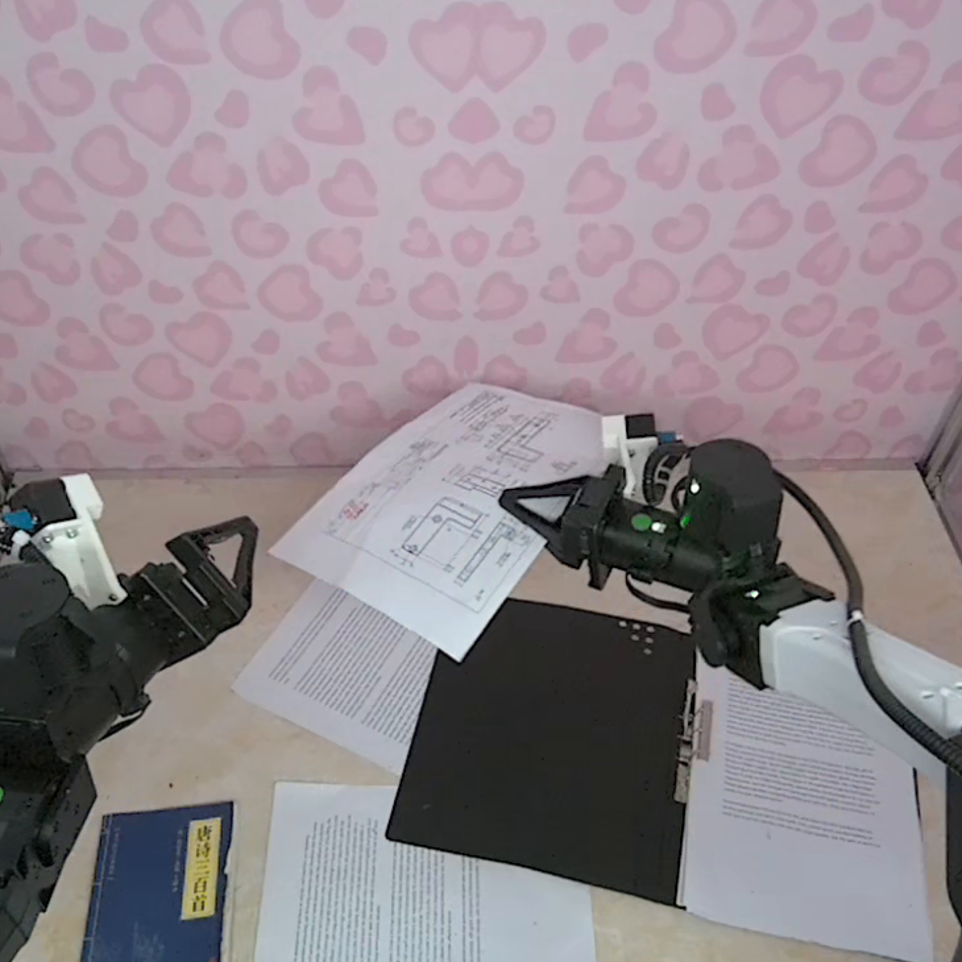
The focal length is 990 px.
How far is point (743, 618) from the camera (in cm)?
69.2
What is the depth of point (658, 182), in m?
0.988
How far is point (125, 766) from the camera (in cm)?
99.0
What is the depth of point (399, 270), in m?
1.057
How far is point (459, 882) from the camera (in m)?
0.903
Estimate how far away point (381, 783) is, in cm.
97.2
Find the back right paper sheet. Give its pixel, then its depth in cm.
(892, 929), 86.8 cm
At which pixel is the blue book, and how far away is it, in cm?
(152, 933), 86.3 cm
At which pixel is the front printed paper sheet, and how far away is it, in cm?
(353, 919), 87.8 cm
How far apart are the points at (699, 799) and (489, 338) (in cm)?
54.8
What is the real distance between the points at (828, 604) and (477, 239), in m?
0.556
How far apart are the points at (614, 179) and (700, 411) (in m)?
0.336
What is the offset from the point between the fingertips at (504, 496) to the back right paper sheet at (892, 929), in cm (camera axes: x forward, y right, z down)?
2.2, 34.4, 38.1
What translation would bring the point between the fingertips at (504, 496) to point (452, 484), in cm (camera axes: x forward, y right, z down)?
2.8, -4.3, -1.2
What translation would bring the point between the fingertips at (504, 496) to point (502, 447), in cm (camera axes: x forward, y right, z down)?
5.8, 0.4, -4.8
